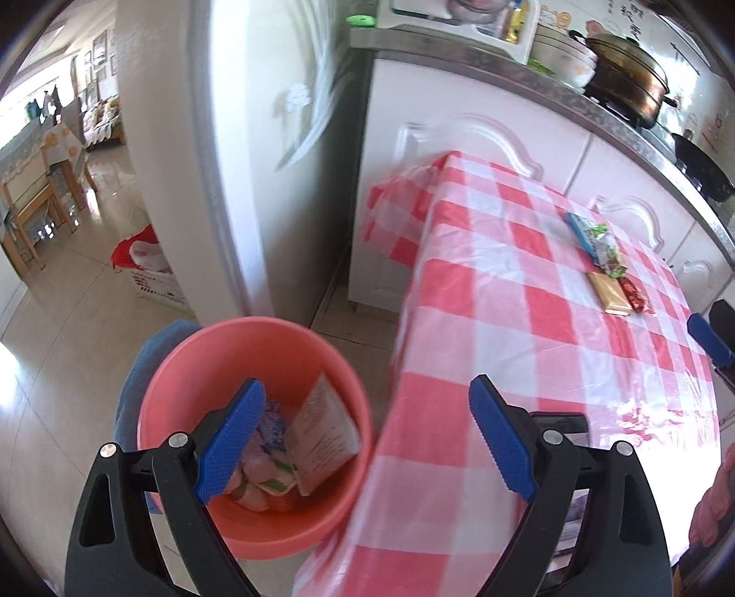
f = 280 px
the salmon-pink bucket seen at <193, 362> or the snack bag seen at <592, 236> farther away: the snack bag
distance camera to the point at <197, 397>: 26.8 centimeters
nearest to cam (the blue-clad knee seen at <137, 367>|the point at <372, 460>): the point at <372, 460>
the white paper carton seen at <321, 436> observed depth: 26.6 centimeters
the point at <173, 150> depth estimate: 21.5 centimeters
the point at <517, 203> depth value: 34.8 centimeters
lens-to-point at <584, 290> distance: 25.5 centimeters
